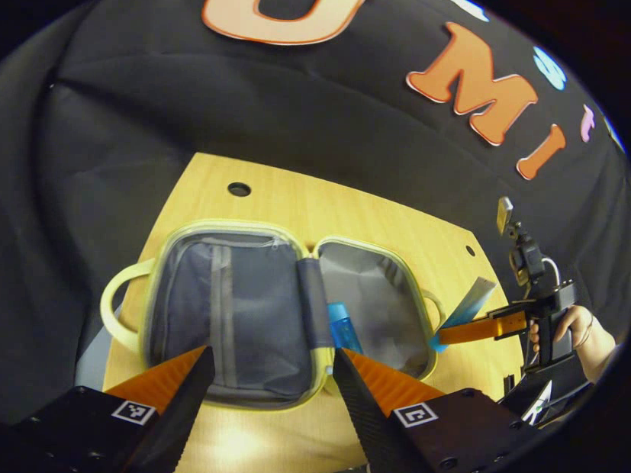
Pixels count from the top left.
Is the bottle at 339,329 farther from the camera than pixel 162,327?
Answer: Yes.
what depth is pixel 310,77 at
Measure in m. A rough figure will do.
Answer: 0.40 m.
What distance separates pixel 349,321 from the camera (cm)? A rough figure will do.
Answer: 38 cm.
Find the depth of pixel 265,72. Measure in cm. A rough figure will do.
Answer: 40 cm.
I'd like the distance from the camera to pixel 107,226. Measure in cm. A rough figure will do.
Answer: 53 cm.
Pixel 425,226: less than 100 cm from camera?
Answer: Yes.
